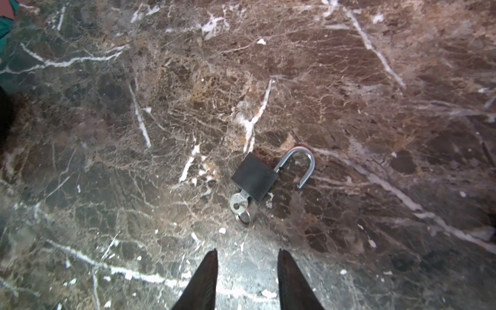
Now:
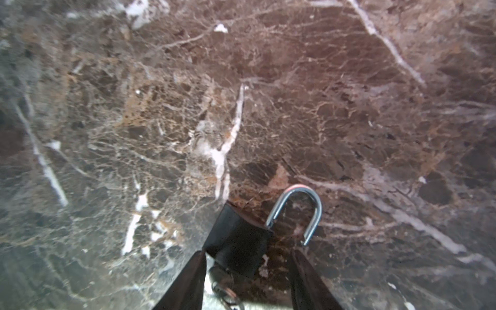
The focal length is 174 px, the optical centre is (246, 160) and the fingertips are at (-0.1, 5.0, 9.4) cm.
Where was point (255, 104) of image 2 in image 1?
[278, 92]
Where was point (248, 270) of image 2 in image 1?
[259, 196]
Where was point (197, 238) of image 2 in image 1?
[228, 177]
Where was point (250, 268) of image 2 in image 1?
[260, 195]
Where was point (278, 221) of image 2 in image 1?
[283, 172]
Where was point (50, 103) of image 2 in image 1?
[148, 83]
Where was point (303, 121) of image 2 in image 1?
[310, 106]
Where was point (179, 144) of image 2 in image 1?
[224, 115]
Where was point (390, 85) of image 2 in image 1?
[378, 86]
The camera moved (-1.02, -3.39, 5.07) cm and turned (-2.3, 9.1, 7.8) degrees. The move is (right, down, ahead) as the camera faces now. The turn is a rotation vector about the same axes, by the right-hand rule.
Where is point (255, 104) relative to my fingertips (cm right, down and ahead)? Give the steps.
In image 1: (278, 92)
Lens distortion: small, but non-square pixels can throw off triangulation
Depth ≈ 11.1 cm
Right of the camera ≈ 0.6 cm
Down from the camera ≈ -3.4 cm
From the fingertips = (right, down, depth) - fingertips = (0.6, -3.4, 11.1) - (-0.1, 5.0, 9.4) = (0.7, -8.4, 1.7) cm
If I closed now, would that point be between the fingertips? no
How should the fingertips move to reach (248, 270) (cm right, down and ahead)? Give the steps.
In image 1: (259, 196)
Lens distortion: small
Without the rotation = (259, 196) rotated by (2.3, -9.1, -7.8) degrees = (236, 189)
Shift in y = 189 - 270 = -81 px
Pixels from centre = 189 - 160 = 29 px
Depth = (focal length × move down - pixels from centre × move ahead) / shift = (174 × (-3.39) - 29 × 5.07) / (-81) = (-589.86 - 147.03) / (-81) = -736.89 / (-81) = 9.1 cm
Right of the camera ≈ 0.2 cm
Down from the camera ≈ 5.4 cm
From the fingertips = (right, down, depth) - fingertips = (0.2, 5.4, 9.1) - (-0.1, 5.0, 9.4) = (0.3, 0.4, -0.3) cm
If I closed now, would that point be between the fingertips? yes
